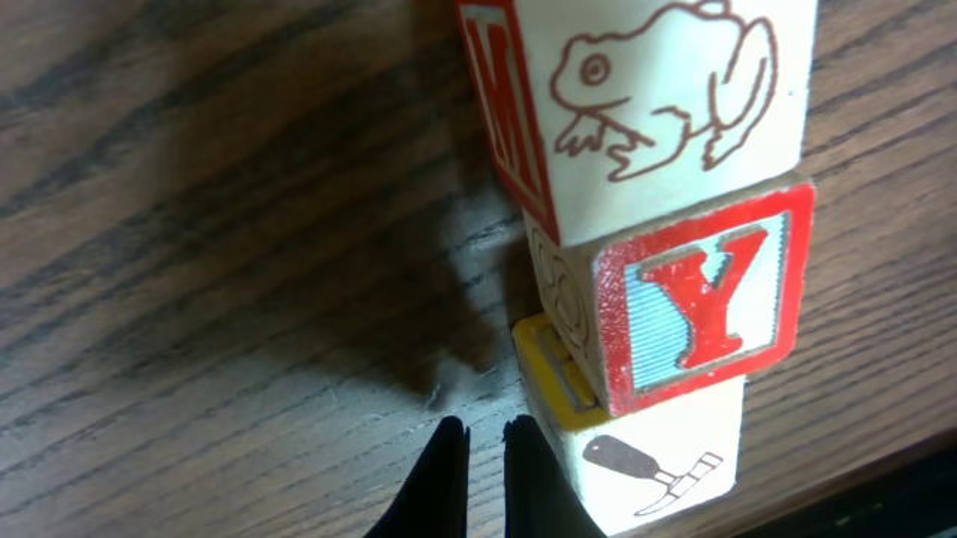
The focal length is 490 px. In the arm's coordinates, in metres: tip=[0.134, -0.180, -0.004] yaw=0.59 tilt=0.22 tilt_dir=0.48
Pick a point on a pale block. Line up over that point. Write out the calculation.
Pale block: at (643, 94)
Going straight down, the gripper lands at: (466, 407)
Error right in the image: about 0.011 m
Error up in the image: about 0.067 m
Image right, in the arm's axes = (cos(yaw), sin(yaw)) = (cos(0.59), sin(0.59)) = (0.831, 0.556)
Image up, in the arm's axes = (-sin(yaw), cos(yaw)) = (-0.556, 0.831)
Move = error right * image right + error up * image up = 0.011 * (0.831, 0.556) + 0.067 * (-0.556, 0.831) = (-0.028, 0.062) m
New position = tip + move = (0.134, -0.180) + (-0.028, 0.062) = (0.106, -0.118) m
Distance to move = sqrt((-0.028)^2 + 0.062^2) = 0.068 m
Lined up before the move (within 0.02 m)? 0.068 >= 0.02, so no
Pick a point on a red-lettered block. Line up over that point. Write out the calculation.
Red-lettered block: at (673, 296)
Going straight down, the gripper lands at: (466, 407)
Error right in the image: about 0.020 m
Error up in the image: about 0.043 m
Image right, in the arm's axes = (cos(yaw), sin(yaw)) = (cos(0.59), sin(0.59)) = (0.831, 0.556)
Image up, in the arm's axes = (-sin(yaw), cos(yaw)) = (-0.556, 0.831)
Move = error right * image right + error up * image up = 0.020 * (0.831, 0.556) + 0.043 * (-0.556, 0.831) = (-0.007, 0.047) m
New position = tip + move = (0.134, -0.180) + (-0.007, 0.047) = (0.127, -0.133) m
Distance to move = sqrt((-0.007)^2 + 0.047^2) = 0.048 m
Lined up before the move (within 0.02 m)? 0.048 >= 0.02, so no
